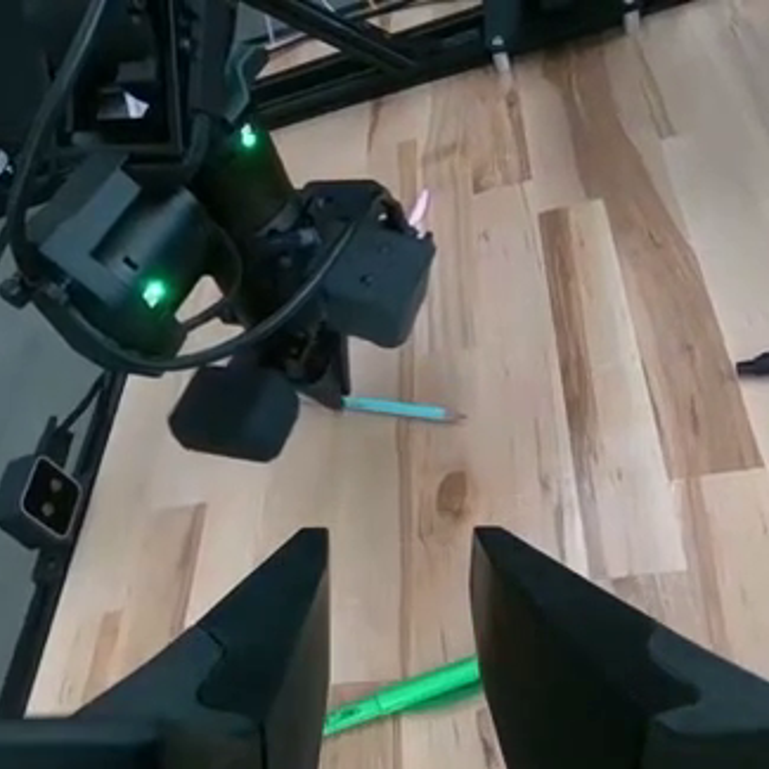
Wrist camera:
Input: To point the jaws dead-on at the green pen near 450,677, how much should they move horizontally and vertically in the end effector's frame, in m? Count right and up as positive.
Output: (0.042, -0.175)
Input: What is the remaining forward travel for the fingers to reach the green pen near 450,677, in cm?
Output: 19.2
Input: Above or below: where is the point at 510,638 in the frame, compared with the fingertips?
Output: below
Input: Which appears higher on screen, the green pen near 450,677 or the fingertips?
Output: the fingertips
